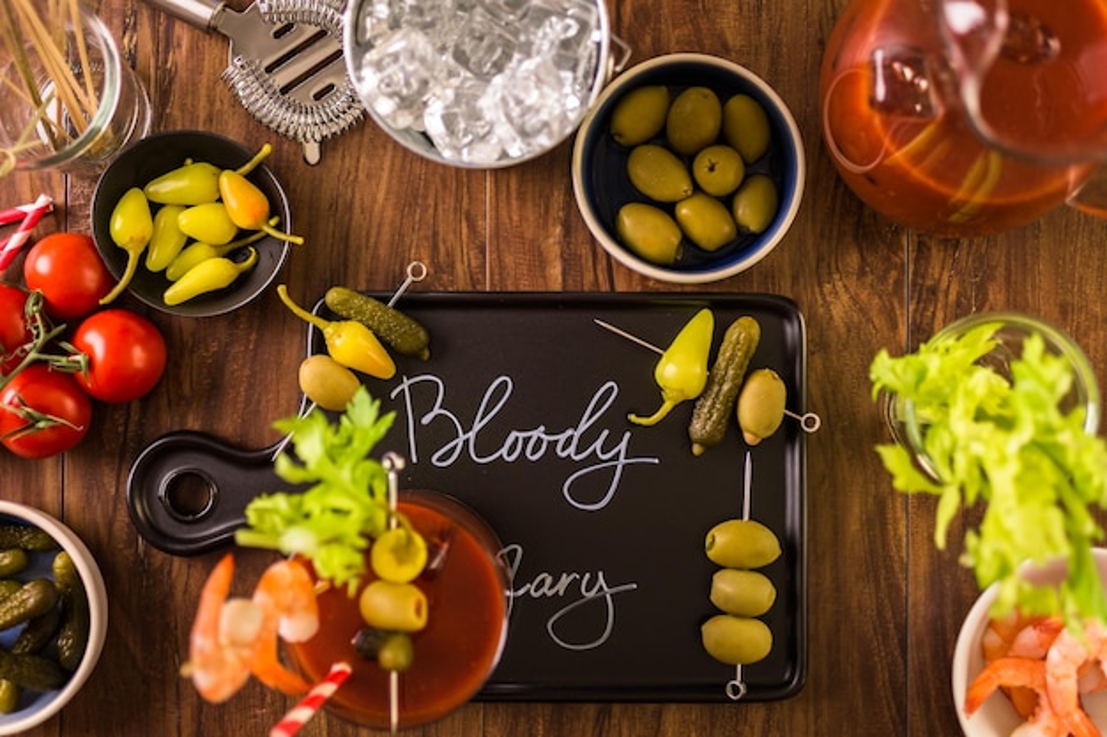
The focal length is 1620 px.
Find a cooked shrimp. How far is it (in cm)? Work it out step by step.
Position in the image: (214, 644)
Opposite edges: (216, 702), (225, 555)
Apparent size = √((225 − 216)² + (702 − 555)²) = 147 px
True size ≈ 5.1 cm
Distance = focal length × true size / apparent size = 1620 × 5.1 / 147 = 56.2 cm
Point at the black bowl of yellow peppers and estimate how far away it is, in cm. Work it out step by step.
Position in the image: (191, 223)
Opposite edges: (92, 200), (294, 244)
Apparent size = √((294 − 92)² + (244 − 200)²) = 207 px
True size ≈ 9.0 cm
Distance = focal length × true size / apparent size = 1620 × 9.0 / 207 = 70.4 cm
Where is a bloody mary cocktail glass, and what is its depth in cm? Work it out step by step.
Position in the image: (444, 633)
Opposite edges: (349, 720), (492, 531)
Apparent size = √((492 − 349)² + (720 − 531)²) = 237 px
True size ≈ 9.4 cm
Distance = focal length × true size / apparent size = 1620 × 9.4 / 237 = 64.3 cm
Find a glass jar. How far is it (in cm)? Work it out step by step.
Position in the image: (1003, 368)
Opposite edges: (885, 414), (1081, 350)
Apparent size = √((1081 − 885)² + (414 − 350)²) = 206 px
True size ≈ 8.8 cm
Distance = focal length × true size / apparent size = 1620 × 8.8 / 206 = 69.2 cm
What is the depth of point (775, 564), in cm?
71.4
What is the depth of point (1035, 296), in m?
0.73
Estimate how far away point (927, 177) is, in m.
0.65
